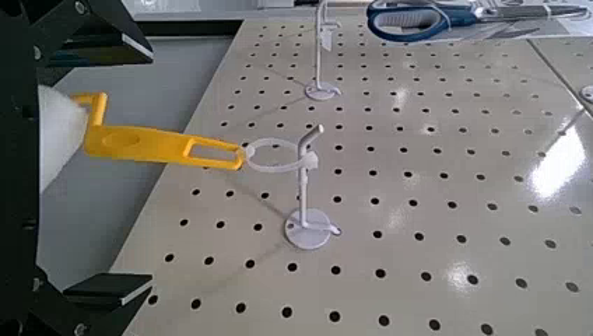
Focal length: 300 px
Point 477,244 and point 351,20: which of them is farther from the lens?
point 351,20

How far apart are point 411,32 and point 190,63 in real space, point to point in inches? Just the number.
12.9

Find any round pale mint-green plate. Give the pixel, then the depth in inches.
No round pale mint-green plate visible.

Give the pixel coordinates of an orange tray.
Not visible.

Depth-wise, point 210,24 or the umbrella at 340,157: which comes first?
No umbrella visible.

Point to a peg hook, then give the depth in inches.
301,151, 6.0 in

